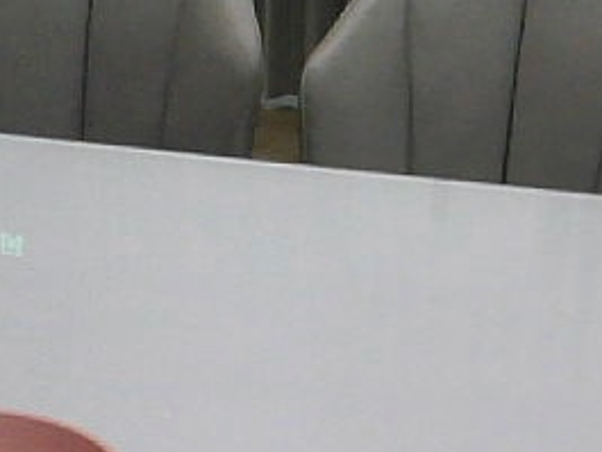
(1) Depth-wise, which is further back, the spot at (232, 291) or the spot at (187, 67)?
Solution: spot at (187, 67)
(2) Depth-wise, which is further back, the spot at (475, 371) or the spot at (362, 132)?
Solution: spot at (362, 132)
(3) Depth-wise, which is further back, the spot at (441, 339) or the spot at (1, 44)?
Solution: spot at (1, 44)
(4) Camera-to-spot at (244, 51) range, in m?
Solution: 1.31
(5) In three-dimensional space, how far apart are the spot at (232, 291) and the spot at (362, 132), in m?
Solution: 0.63
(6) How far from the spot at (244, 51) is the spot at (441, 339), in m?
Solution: 0.74
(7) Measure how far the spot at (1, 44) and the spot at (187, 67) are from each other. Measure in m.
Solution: 0.24
